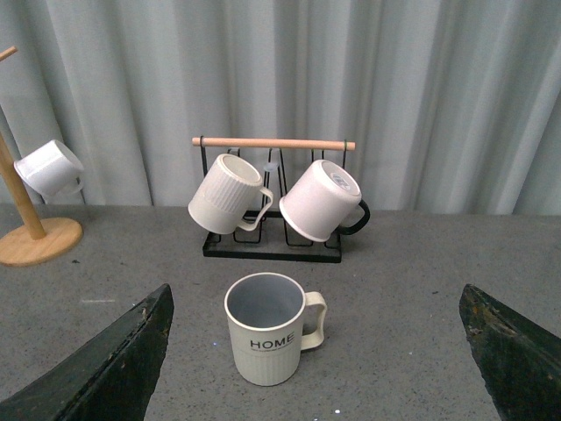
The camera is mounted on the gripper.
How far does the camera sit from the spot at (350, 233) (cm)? Depth: 54.1 centimetres.
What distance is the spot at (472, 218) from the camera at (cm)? 68.3 centimetres from the camera.
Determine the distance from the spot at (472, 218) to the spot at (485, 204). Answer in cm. They're about 6.1 centimetres apart.
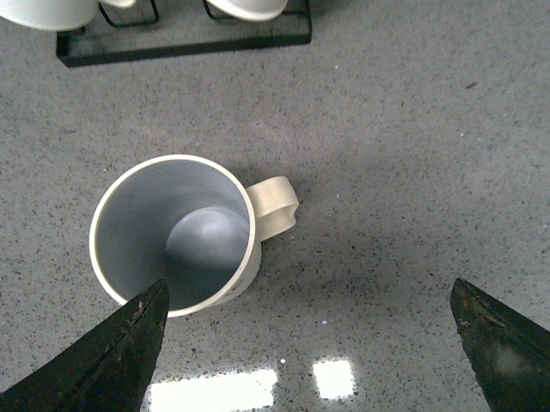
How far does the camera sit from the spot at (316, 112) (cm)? Depth: 28.7 centimetres.
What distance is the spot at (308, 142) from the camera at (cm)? 28.0 centimetres from the camera.
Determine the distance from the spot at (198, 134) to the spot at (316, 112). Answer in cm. They're about 10.1 centimetres apart.
